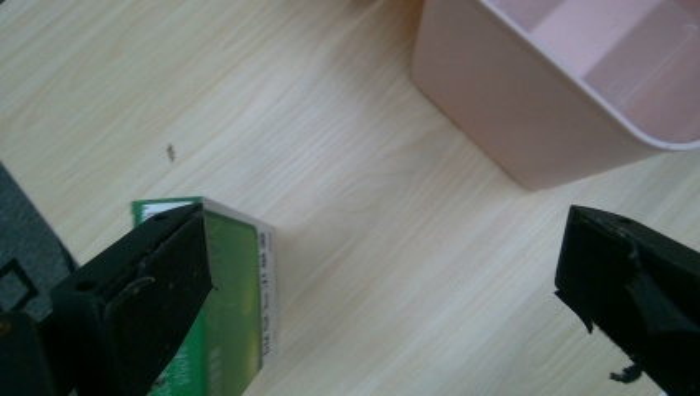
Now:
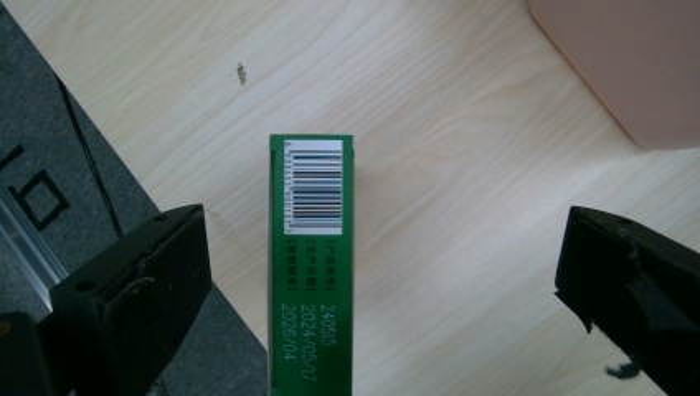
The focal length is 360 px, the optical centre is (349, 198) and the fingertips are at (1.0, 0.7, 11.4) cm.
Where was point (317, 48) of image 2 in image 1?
[237, 126]
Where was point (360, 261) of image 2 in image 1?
[284, 317]
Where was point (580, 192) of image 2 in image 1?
[482, 232]
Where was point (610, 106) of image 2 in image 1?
[495, 155]
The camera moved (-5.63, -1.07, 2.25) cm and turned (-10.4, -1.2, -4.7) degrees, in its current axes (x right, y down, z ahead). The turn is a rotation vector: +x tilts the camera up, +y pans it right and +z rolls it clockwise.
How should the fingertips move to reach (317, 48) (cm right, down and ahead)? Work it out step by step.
In image 1: (237, 126)
Lens distortion: small
Without the rotation = (237, 126) rotated by (10.4, 1.2, 4.7) degrees = (248, 46)
Shift in x = 248 - 317 = -69 px
Pixels from centre = 248 - 349 = -101 px
Depth = (focal length × move right - pixels from centre × move ahead) / shift = (360 × (-5.63) - (-101) × 2.25) / (-69) = (-2026.8 - (-227.25)) / (-69) = -1799.55 / (-69) = 26.1 cm
Right of the camera = (x - centre x) × depth / focal length = (317 - 349) × 26.1 / 360 = -2.3 cm
Down from the camera = (y - centre y) × depth / focal length = (48 - 198) × 26.1 / 360 = -10.9 cm
Offset = (right, down, depth) - fingertips = (-2.3, -10.9, 26.1) - (1.0, 0.7, 11.4) = (-3.3, -11.6, 14.7) cm
Between the fingers? no
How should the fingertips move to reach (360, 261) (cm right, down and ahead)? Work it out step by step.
In image 1: (284, 317)
Lens distortion: small
Without the rotation = (284, 317) rotated by (10.4, 1.2, 4.7) degrees = (288, 243)
Shift in x = 288 - 360 = -72 px
Pixels from centre = 288 - 349 = -61 px
Depth = (focal length × move right - pixels from centre × move ahead) / shift = (360 × (-5.63) - (-61) × 2.25) / (-72) = (-2026.8 - (-137.25)) / (-72) = -1889.55 / (-72) = 26.2 cm
Right of the camera = (x - centre x) × depth / focal length = (360 - 349) × 26.2 / 360 = 0.8 cm
Down from the camera = (y - centre y) × depth / focal length = (261 - 198) × 26.2 / 360 = 4.6 cm
Offset = (right, down, depth) - fingertips = (0.8, 4.6, 26.2) - (1.0, 0.7, 11.4) = (-0.2, 3.9, 14.8) cm
Between the fingers? no
